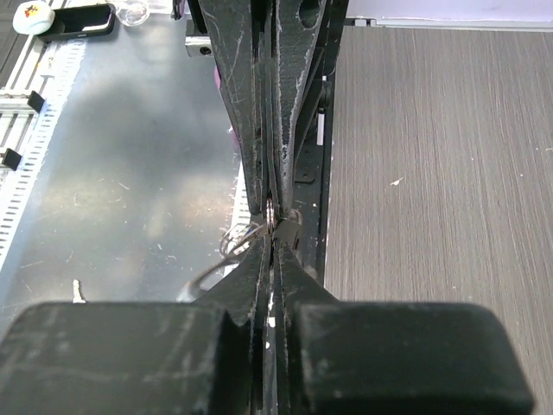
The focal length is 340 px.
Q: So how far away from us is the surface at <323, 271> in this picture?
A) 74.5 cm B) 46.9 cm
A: B
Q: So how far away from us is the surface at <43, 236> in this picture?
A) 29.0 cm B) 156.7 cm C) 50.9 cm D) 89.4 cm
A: C
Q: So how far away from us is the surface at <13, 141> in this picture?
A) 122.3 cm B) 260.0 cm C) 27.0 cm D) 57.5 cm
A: D
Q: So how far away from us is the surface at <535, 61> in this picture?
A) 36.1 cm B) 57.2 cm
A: B
